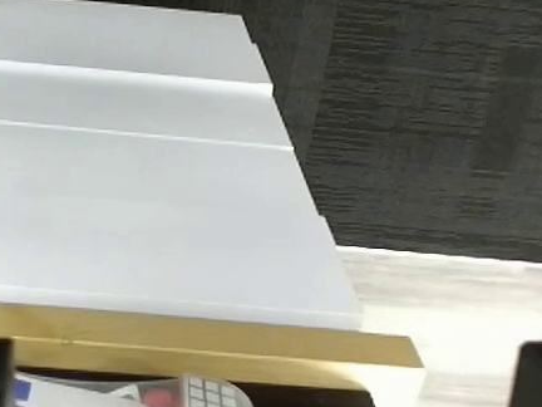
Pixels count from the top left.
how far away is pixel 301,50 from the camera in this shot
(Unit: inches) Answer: That's 58.1 in.
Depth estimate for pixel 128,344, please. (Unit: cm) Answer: 55.9 cm.
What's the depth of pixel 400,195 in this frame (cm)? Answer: About 161.5 cm from the camera.
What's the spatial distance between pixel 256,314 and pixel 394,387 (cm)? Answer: That's roughly 9.9 cm.
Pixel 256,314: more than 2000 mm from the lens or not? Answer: no
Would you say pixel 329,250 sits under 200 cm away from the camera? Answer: yes
